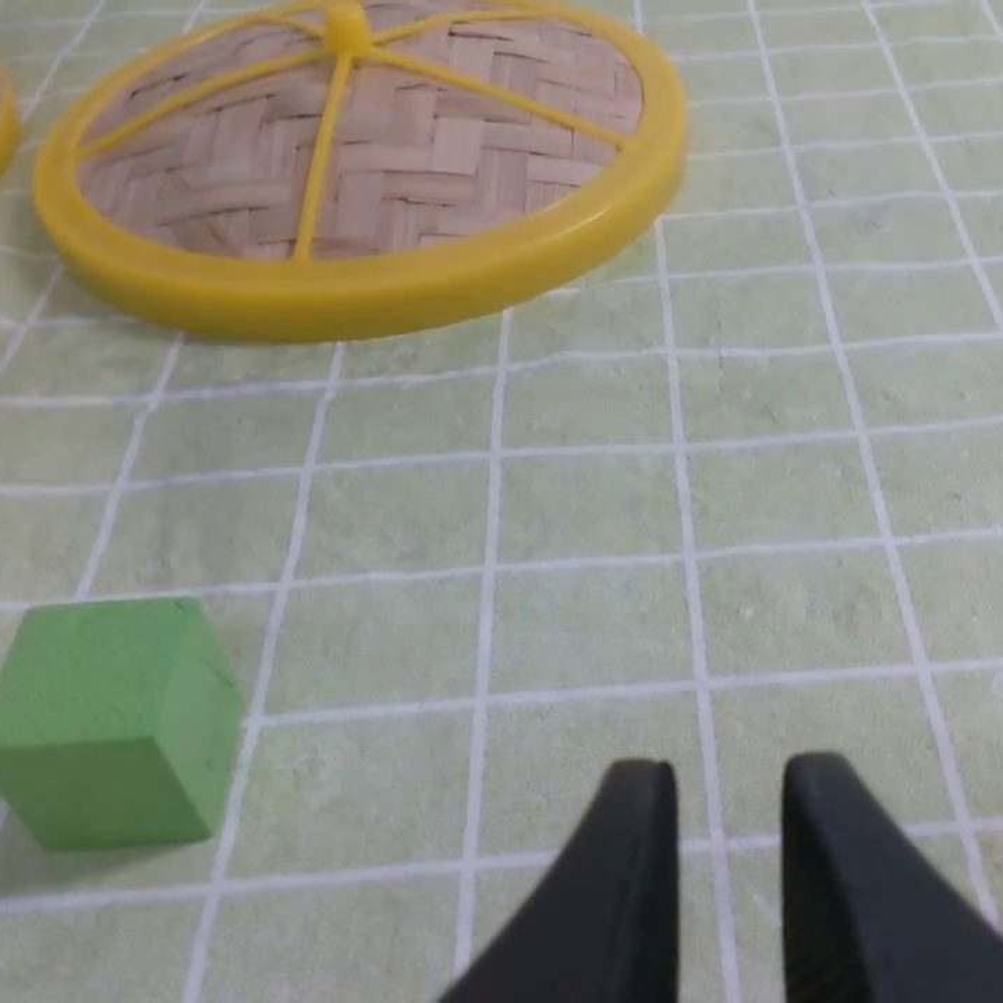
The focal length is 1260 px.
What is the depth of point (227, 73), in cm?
43.7
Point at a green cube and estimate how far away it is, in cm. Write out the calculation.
Location: (106, 736)
Endpoints: (101, 602), (115, 848)
Size in the image = sqrt((115 - 101)^2 + (848 - 602)^2) = 246 px
True size: about 4.8 cm
Distance = focal length * true size / size in the image = 1260 * 4.8 / 246 = 24.6 cm
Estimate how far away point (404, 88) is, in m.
0.422
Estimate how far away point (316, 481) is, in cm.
32.9
